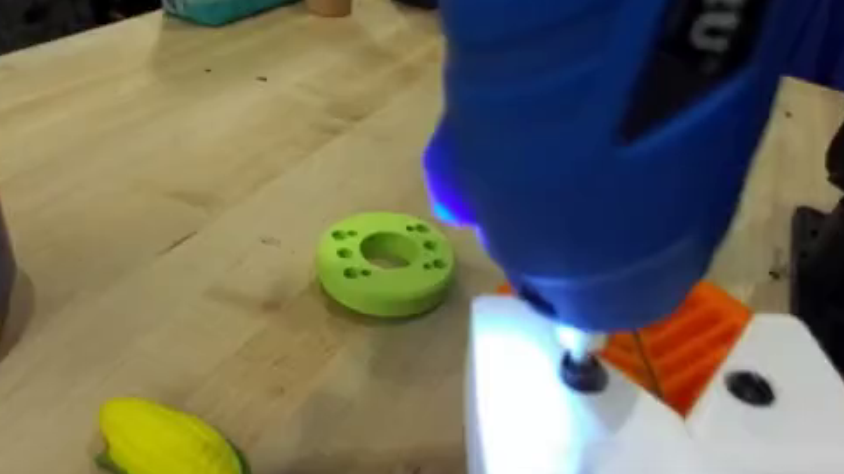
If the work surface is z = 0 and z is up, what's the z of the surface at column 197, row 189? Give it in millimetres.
Relative to the work surface, the height of the surface at column 197, row 189 is 0 mm.
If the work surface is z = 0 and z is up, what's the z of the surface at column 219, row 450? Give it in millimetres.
Measured up from the work surface, the surface at column 219, row 450 is at 31 mm.
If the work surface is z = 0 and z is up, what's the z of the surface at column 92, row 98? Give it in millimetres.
Measured up from the work surface, the surface at column 92, row 98 is at 0 mm.
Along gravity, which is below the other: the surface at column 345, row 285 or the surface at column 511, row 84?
The one that's lower is the surface at column 345, row 285.
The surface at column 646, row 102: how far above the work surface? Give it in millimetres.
Measured up from the work surface, the surface at column 646, row 102 is at 250 mm.
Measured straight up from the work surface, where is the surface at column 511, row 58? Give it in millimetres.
Measured up from the work surface, the surface at column 511, row 58 is at 251 mm.
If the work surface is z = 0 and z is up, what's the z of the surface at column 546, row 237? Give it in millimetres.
The surface at column 546, row 237 is 230 mm above the work surface.
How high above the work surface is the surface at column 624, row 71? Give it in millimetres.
Measured up from the work surface, the surface at column 624, row 71 is at 253 mm.
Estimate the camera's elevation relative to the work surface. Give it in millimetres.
The camera is 274 mm above the work surface.
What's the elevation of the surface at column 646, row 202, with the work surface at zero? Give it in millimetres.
Relative to the work surface, the height of the surface at column 646, row 202 is 238 mm.
